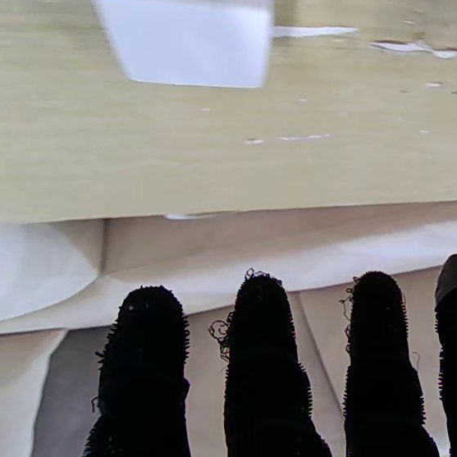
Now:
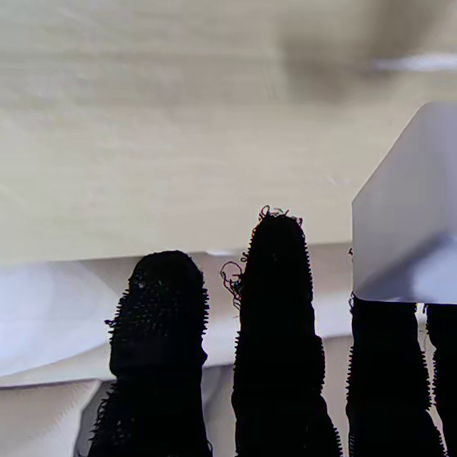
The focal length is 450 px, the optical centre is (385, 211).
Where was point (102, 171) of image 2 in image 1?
[40, 130]
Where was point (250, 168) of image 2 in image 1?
[168, 129]
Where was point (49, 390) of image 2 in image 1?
[21, 338]
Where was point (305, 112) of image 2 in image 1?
hidden
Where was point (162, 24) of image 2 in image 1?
[48, 3]
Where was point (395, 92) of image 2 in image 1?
hidden
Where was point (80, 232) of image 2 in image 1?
[38, 191]
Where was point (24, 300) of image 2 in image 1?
out of view
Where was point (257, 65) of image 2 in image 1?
hidden
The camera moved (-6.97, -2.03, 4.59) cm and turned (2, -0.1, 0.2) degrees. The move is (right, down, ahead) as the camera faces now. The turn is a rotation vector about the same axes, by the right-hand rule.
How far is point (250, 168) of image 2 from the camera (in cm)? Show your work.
Same point in image 1: (168, 129)
Lens distortion: small
Without the rotation = (168, 129) rotated by (-2, 0.1, -0.2) degrees = (170, 146)
Disparity in x = 170 - 250 = -80 px
Pixels from centre = 170 - 385 = -215 px
Depth = (focal length * move right - pixels from centre * move ahead) / disparity = (450 * (-6.97) - (-215) * 4.59) / (-80) = (-3136.5 - (-986.85)) / (-80) = -2149.65 / (-80) = 26.9 cm
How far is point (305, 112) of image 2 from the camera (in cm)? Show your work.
Same point in image 1: hidden, so can't triangulate
Depth by eye: about 20.7 cm
